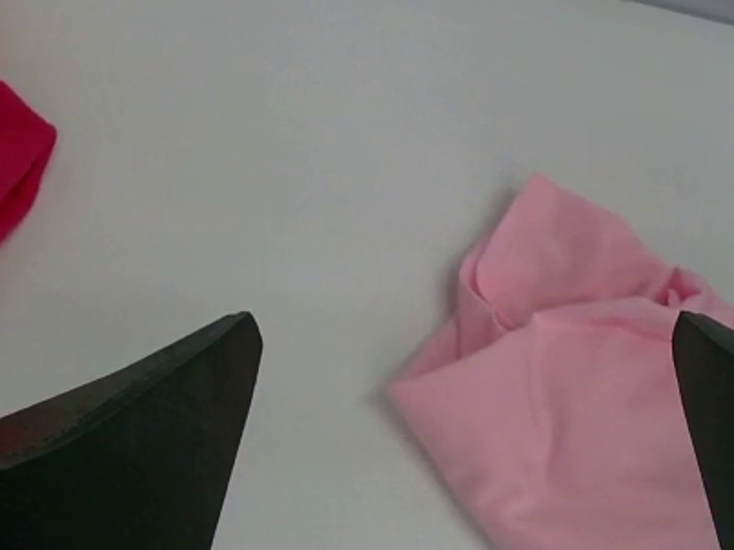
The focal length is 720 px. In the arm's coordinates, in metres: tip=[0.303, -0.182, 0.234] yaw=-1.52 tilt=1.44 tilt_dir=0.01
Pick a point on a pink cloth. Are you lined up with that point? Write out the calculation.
Pink cloth: at (543, 407)
Going straight down, the gripper lands at: (323, 521)
Offset right in the image ≈ 0.101 m
Offset up in the image ≈ 0.055 m
Image right, in the arm's axes = (cos(yaw), sin(yaw)) = (cos(-1.52), sin(-1.52)) = (0.051, -0.999)
Image up, in the arm's axes = (-sin(yaw), cos(yaw)) = (0.999, 0.051)
Move = offset right × image right + offset up × image up = 0.101 × (0.051, -0.999) + 0.055 × (0.999, 0.051) = (0.060, -0.098) m
Goal = tip + move = (0.303, -0.182) + (0.060, -0.098) = (0.363, -0.280) m
Distance to move = √(0.060² + (-0.098)²) = 0.115 m
Lined up (within 0.02 m)? 0.115 ≥ 0.02, so no
